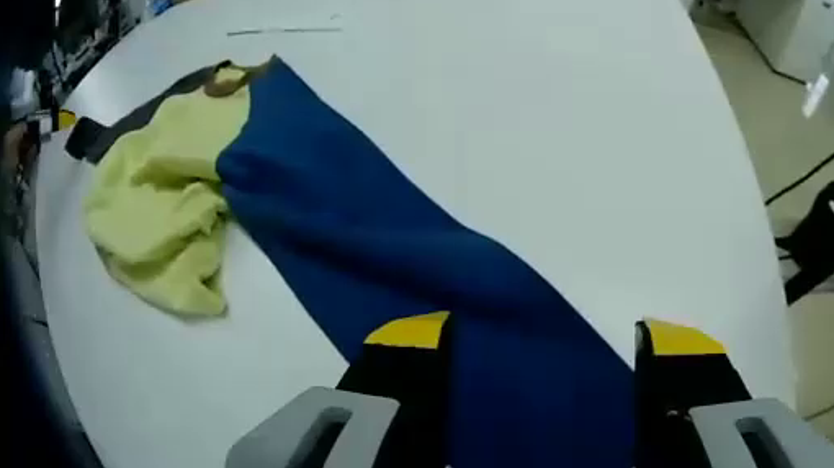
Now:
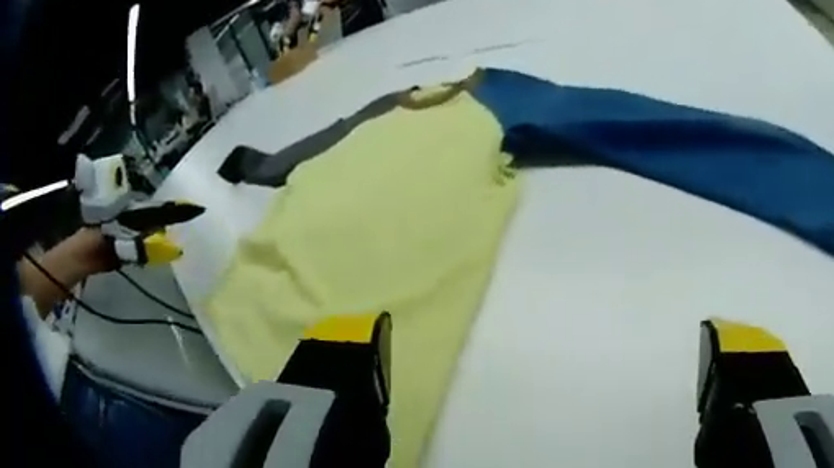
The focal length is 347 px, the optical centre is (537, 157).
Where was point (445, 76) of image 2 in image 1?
[255, 55]
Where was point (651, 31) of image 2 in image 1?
[483, 39]
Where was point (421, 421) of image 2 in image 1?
out of view
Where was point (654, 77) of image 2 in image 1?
[432, 122]
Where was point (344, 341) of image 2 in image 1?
on the gripper
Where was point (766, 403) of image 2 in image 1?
on the gripper
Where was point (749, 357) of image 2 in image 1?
on the gripper
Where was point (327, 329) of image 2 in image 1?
on the gripper
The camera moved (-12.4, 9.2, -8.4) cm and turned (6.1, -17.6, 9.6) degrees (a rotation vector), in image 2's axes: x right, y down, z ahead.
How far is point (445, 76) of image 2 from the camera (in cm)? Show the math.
Same point in image 1: (255, 55)
Lens distortion: too large to triangulate
Depth ≈ 50.7 cm
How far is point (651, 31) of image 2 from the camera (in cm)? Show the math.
Same point in image 1: (483, 39)
Lens distortion: too large to triangulate
Depth ≈ 44.5 cm
